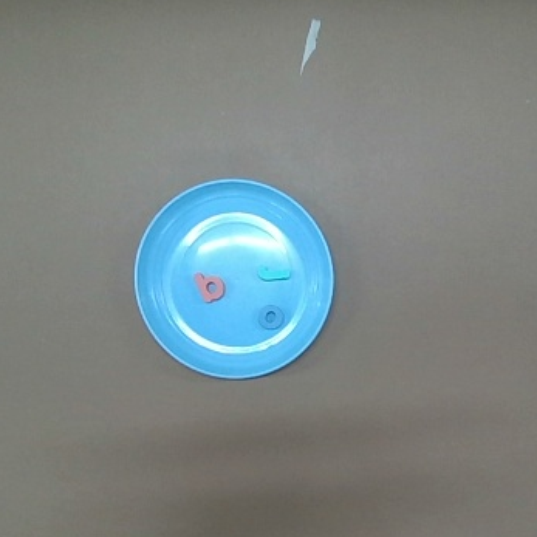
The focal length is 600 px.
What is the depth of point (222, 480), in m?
0.64
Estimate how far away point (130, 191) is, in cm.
60.6
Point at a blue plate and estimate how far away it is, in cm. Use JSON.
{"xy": [232, 263], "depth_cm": 61.3}
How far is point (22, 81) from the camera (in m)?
0.59
